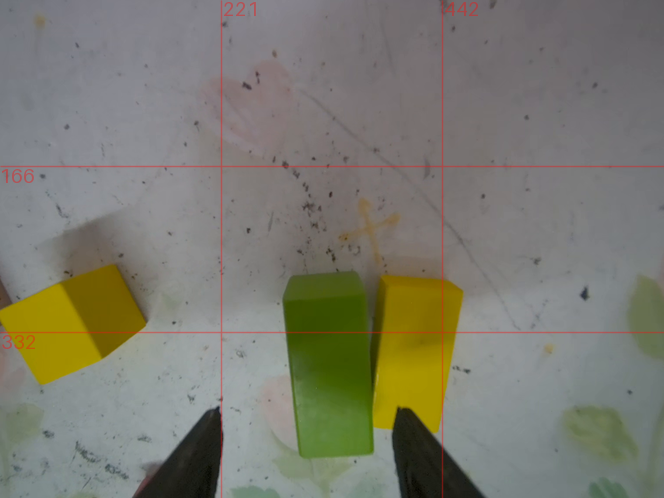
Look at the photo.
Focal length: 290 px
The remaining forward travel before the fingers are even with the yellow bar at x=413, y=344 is 27 millimeters.
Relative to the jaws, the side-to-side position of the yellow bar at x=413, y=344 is 43 millimeters to the right.
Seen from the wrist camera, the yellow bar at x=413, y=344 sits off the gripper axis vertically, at 7 millimeters up.
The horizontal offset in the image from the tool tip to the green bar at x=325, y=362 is 7 millimeters to the right.
